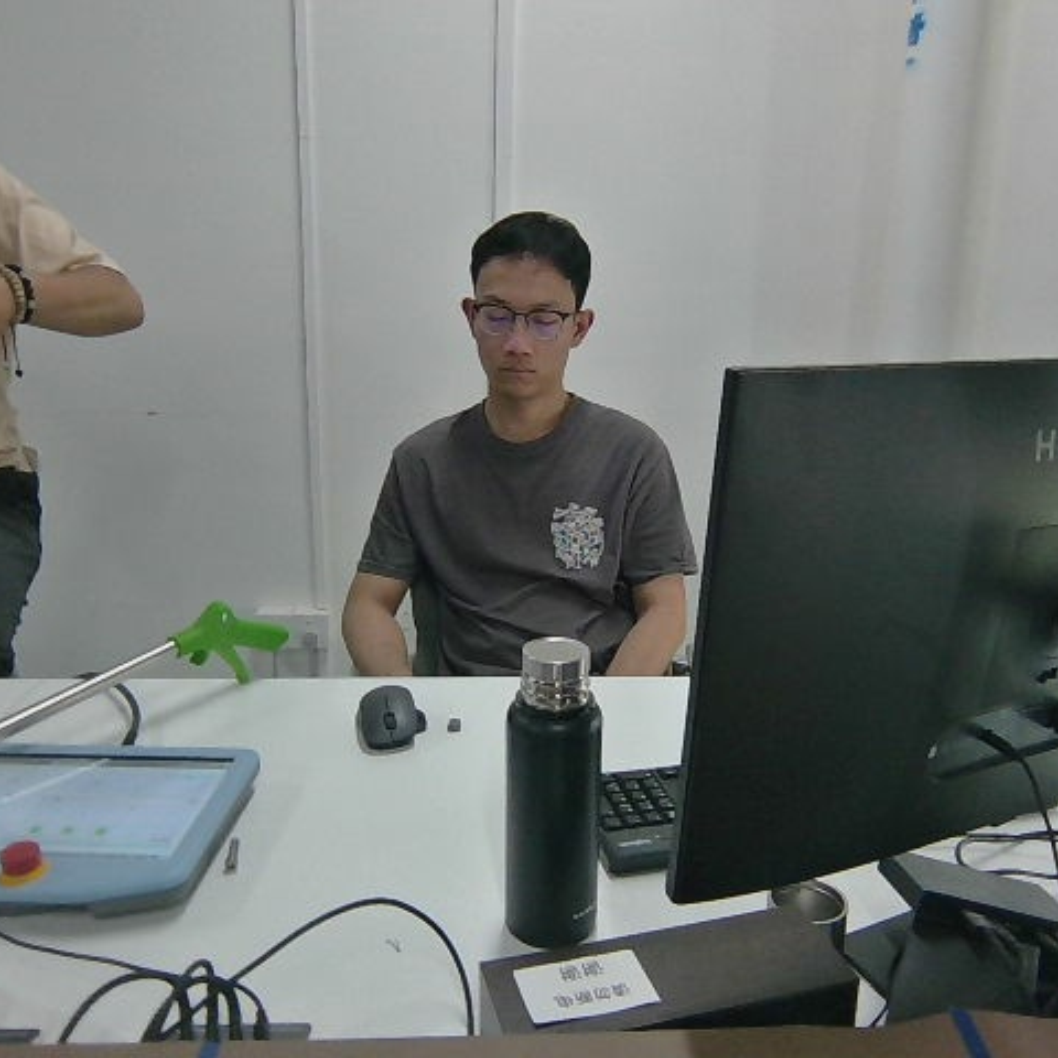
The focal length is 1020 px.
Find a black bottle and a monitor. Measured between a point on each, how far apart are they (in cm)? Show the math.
Black bottle: at (556, 717), depth ≈ 71.9 cm
Monitor: at (913, 516), depth ≈ 56.9 cm
Gap in the image plane ≈ 24.4 cm
Depth gap = 71.9 - 56.9 = 15.0 cm
Straight-line distance = √(gap in the image plane² + depth gap²) = √(24.4² + 15.0²) = 28.6 cm
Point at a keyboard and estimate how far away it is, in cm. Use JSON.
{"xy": [638, 799], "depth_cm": 93.2}
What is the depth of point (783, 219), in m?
2.304
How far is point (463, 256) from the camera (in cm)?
227.5
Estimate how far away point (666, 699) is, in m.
1.175
